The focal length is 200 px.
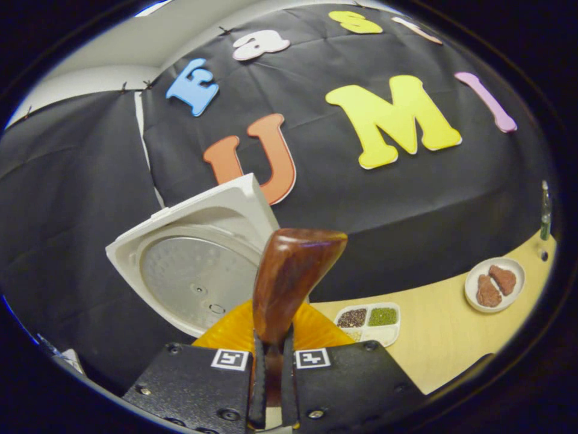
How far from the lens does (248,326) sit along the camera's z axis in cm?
9.3

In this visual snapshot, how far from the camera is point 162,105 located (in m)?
0.56

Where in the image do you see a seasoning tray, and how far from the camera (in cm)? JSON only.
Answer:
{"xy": [370, 319], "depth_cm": 37.0}

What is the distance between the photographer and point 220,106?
0.56m

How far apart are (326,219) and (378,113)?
1.267 ft

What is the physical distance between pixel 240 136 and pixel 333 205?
386 mm

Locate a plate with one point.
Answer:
[494, 285]

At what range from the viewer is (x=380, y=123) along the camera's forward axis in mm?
448

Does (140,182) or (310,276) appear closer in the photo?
(310,276)

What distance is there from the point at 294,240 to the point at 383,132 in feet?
1.75

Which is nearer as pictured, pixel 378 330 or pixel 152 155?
pixel 378 330

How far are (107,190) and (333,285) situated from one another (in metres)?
0.94

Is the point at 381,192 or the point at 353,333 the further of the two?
the point at 381,192

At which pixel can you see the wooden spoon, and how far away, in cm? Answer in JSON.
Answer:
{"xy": [288, 283], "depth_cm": 7.3}

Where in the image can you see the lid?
(190, 265)

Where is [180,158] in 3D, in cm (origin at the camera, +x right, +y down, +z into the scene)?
(-39.2, -24.8, 60.6)

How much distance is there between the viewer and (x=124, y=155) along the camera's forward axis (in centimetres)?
50.6

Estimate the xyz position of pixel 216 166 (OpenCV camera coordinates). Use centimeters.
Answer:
(-23.9, -19.5, 59.7)

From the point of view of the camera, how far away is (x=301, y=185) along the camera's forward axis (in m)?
0.53

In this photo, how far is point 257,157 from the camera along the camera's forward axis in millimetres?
574

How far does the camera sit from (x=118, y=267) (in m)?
0.15
